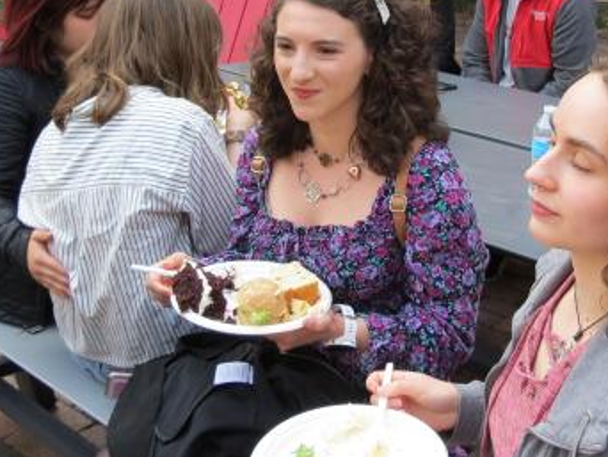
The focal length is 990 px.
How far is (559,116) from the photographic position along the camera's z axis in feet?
4.50

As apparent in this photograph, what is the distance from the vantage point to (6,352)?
8.96ft

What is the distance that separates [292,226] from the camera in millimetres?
2322

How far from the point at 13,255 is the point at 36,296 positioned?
213 millimetres

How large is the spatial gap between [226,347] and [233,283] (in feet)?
0.47

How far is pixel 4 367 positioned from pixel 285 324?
180 cm

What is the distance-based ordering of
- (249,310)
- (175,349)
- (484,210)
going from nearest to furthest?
(249,310) → (175,349) → (484,210)

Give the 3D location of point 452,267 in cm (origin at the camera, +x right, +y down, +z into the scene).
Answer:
(32, 8, 217)

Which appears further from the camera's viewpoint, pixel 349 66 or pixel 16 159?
pixel 16 159

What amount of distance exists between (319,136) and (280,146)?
0.41 feet

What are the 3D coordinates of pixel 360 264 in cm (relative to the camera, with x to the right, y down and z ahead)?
(13, 8, 223)

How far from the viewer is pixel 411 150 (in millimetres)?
2247

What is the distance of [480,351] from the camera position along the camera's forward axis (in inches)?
142

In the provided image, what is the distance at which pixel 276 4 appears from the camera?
2.33m

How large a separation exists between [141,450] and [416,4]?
1173mm

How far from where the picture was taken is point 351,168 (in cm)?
229

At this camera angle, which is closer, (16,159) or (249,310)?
(249,310)

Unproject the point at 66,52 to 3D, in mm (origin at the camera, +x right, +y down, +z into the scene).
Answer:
(-672, -503, 2848)

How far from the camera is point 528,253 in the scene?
2.68 m

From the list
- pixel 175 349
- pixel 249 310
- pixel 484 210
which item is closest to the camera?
pixel 249 310

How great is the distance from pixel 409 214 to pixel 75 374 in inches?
38.7

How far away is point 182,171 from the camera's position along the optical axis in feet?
7.60
